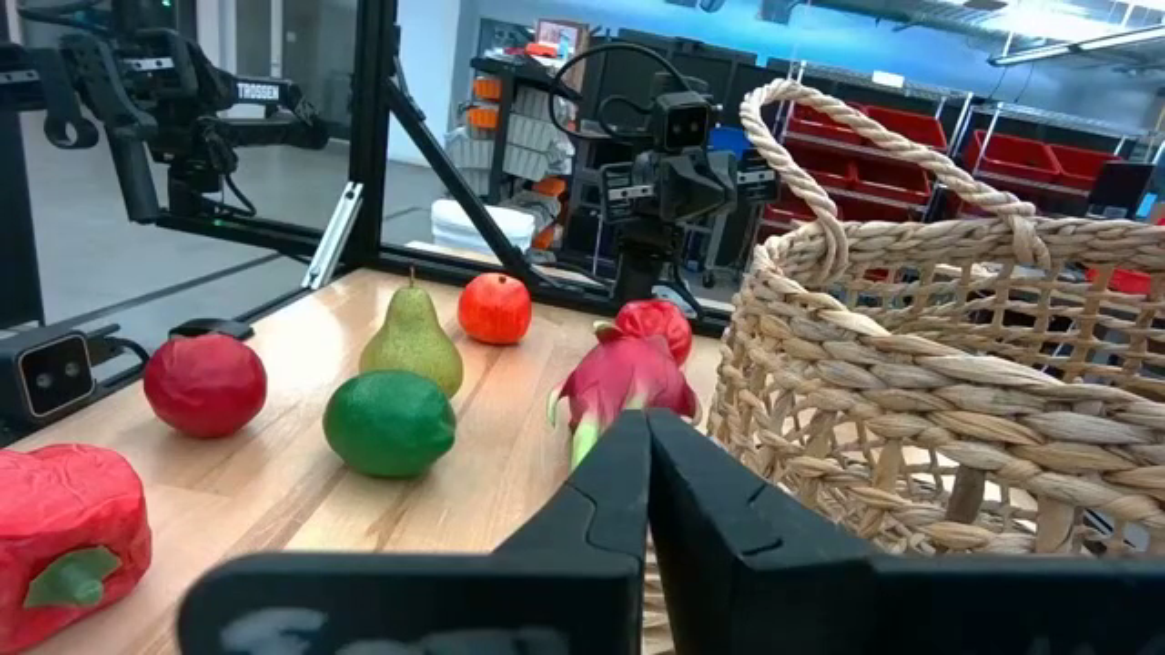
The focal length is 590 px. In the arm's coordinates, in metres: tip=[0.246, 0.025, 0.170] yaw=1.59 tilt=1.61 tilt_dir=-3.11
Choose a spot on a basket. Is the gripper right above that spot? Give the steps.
Basket: pixel (947, 364)
Where the gripper would land: below the picture
Error right in the picture ≈ 0.088 m
Error up in the picture ≈ 0.052 m
Picture right, in the arm's axes = (cos(yaw), sin(yaw)) = (cos(1.59), sin(1.59)) = (-0.019, 1.000)
Picture up, in the arm's axes = (-sin(yaw), cos(yaw)) = (-1.000, -0.019)
Move = error right × picture right + error up × picture up = 0.088 × (-0.019, 1.000) + 0.052 × (-1.000, -0.019) = (-0.054, 0.087) m
Target = tip + move = (0.246, 0.025) + (-0.054, 0.087) = (0.192, 0.112) m
Distance to move = √((-0.054)² + 0.087²) = 0.102 m
Lined up (within 0.02 m)? 0.102 ≥ 0.02, so no
